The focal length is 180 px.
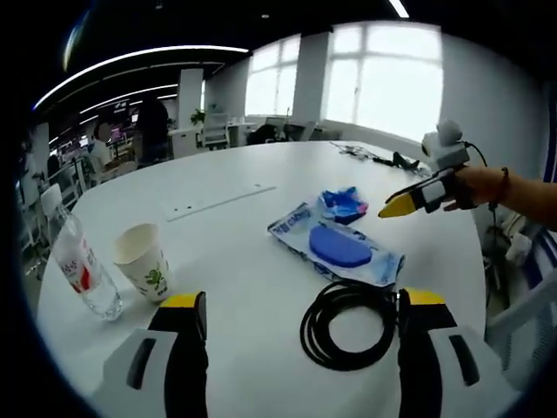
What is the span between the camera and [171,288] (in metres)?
0.185

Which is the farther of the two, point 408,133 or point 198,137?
point 198,137

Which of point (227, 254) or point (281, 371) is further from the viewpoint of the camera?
point (227, 254)

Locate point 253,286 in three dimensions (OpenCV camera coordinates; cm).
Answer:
(-5.4, 9.0, 21.7)

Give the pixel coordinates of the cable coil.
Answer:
(347, 324)

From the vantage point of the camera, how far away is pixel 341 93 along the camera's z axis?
2232 mm

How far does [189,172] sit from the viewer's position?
0.564m

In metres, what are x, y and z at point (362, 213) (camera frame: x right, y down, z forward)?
(0.147, -0.003, 0.395)

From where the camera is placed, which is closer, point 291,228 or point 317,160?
point 291,228

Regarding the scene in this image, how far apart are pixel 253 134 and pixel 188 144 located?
3.585 feet

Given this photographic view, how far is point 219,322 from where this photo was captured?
16.6 cm

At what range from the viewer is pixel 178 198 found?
1.305ft

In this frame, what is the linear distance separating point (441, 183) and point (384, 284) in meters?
0.162

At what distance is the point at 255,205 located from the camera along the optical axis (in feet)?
1.314

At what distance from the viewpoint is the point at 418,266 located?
10.32 inches

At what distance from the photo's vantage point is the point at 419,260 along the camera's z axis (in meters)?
0.276

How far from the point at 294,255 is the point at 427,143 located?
0.270 metres

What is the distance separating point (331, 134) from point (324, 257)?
95.71 inches
